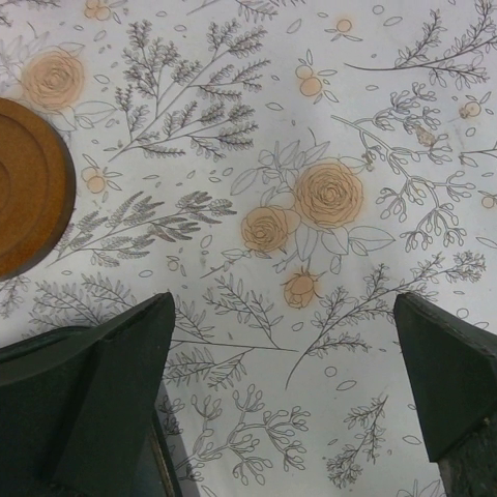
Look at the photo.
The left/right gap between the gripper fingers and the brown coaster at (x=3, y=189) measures 16 centimetres left.
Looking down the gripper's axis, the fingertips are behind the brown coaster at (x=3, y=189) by 9 centimetres.
